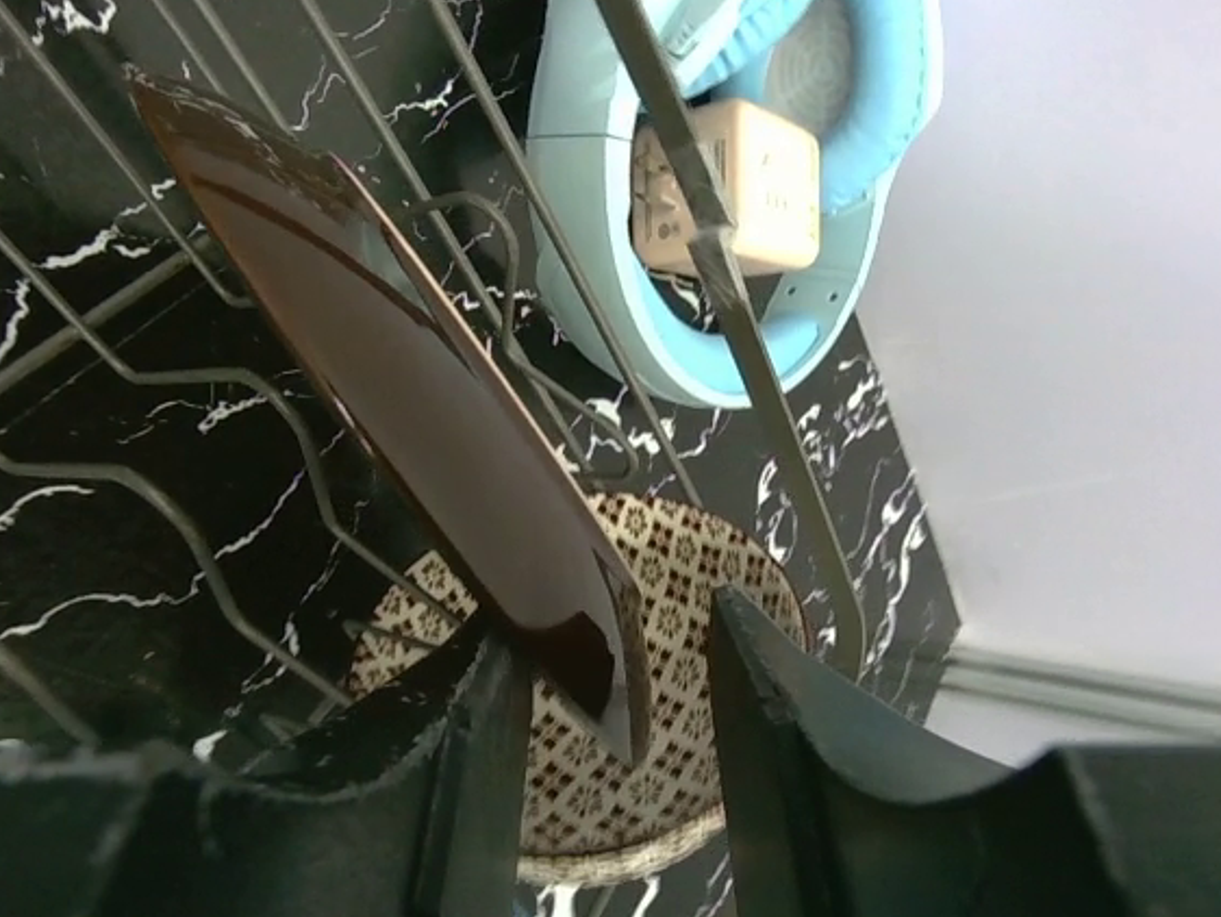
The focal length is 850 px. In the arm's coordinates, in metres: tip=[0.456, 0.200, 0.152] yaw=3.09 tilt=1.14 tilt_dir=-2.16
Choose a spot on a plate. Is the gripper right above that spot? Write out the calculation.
Plate: pixel (409, 394)
Spot straight below the gripper: (271, 568)
Offset right in the image ~ -0.049 m (measured in the arm's xy plane; from this camera angle, the point appears right of the landing spot)
Offset up in the image ~ 0.031 m
Image right, in the arm's axes = (cos(yaw), sin(yaw)) = (cos(3.09), sin(3.09)) = (-0.999, 0.052)
Image up, in the arm's axes = (-sin(yaw), cos(yaw)) = (-0.052, -0.999)
Move = offset right * image right + offset up * image up = -0.049 * (-0.999, 0.052) + 0.031 * (-0.052, -0.999) = (0.047, -0.034) m
Goal = tip + move = (0.456, 0.200) + (0.047, -0.034) = (0.503, 0.166) m
Length of the move = sqrt(0.047**2 + (-0.034)**2) = 0.058 m
Lined up (within 0.02 m)? 0.058 >= 0.02, so no
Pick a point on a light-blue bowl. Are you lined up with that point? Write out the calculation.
Light-blue bowl: pixel (863, 220)
Spot straight below the gripper: (271, 568)
Offset right in the image ~ 0.233 m
Offset up in the image ~ 0.142 m
Image right, in the arm's axes = (cos(yaw), sin(yaw)) = (cos(3.09), sin(3.09)) = (-0.999, 0.052)
Image up, in the arm's axes = (-sin(yaw), cos(yaw)) = (-0.052, -0.999)
Move = offset right * image right + offset up * image up = 0.233 * (-0.999, 0.052) + 0.142 * (-0.052, -0.999) = (-0.240, -0.130) m
Goal = tip + move = (0.456, 0.200) + (-0.240, -0.130) = (0.216, 0.070) m
Length of the move = sqrt((-0.240)**2 + (-0.130)**2) = 0.273 m
Lined up (within 0.02 m)? 0.273 >= 0.02, so no
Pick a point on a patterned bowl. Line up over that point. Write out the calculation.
Patterned bowl: pixel (678, 589)
Spot straight below the gripper: (271, 568)
Offset right in the image ~ 0.077 m
Offset up in the image ~ -0.007 m
Image right, in the arm's axes = (cos(yaw), sin(yaw)) = (cos(3.09), sin(3.09)) = (-0.999, 0.052)
Image up, in the arm's axes = (-sin(yaw), cos(yaw)) = (-0.052, -0.999)
Move = offset right * image right + offset up * image up = 0.077 * (-0.999, 0.052) + (-0.007) * (-0.052, -0.999) = (-0.077, 0.011) m
Goal = tip + move = (0.456, 0.200) + (-0.077, 0.011) = (0.379, 0.211) m
Length of the move = sqrt((-0.077)**2 + 0.011**2) = 0.078 m
Lined up to begin with (within 0.02 m)? 0.078 >= 0.02, so no
